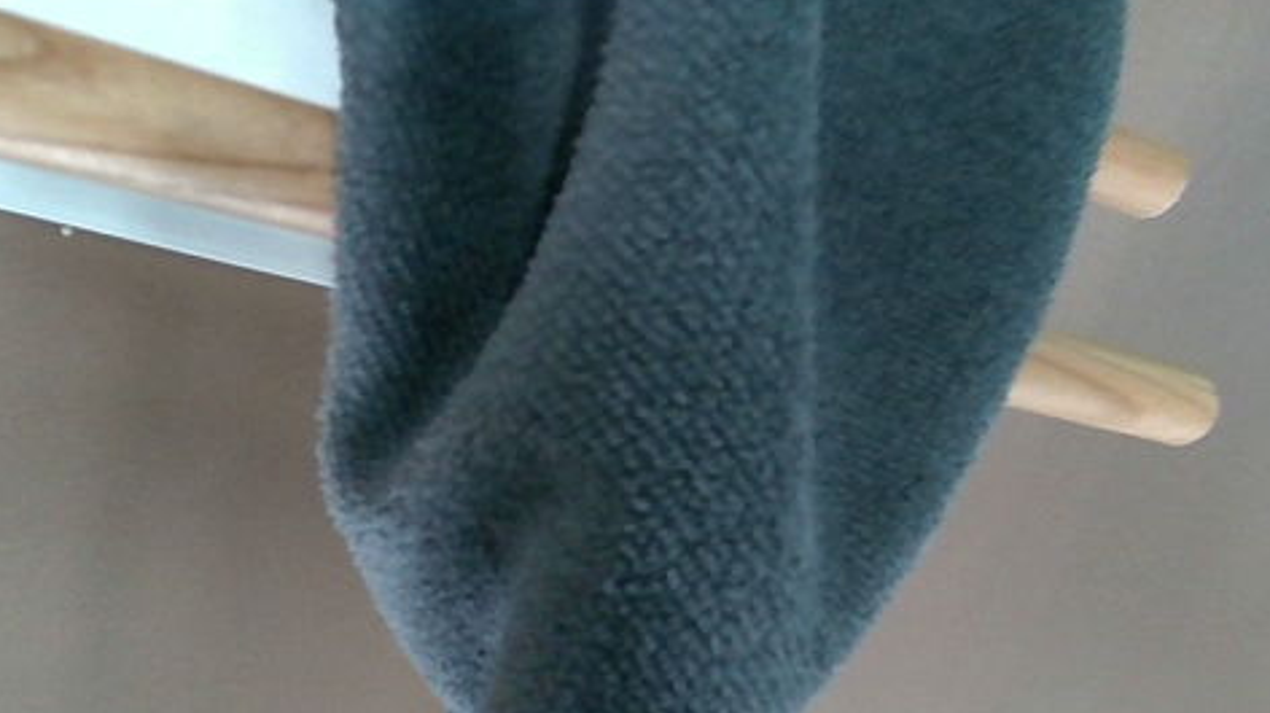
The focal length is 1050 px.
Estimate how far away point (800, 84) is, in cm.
11.5
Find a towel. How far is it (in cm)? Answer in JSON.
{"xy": [717, 308], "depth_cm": 10.7}
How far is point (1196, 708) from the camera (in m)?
0.460
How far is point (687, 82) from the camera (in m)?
0.110
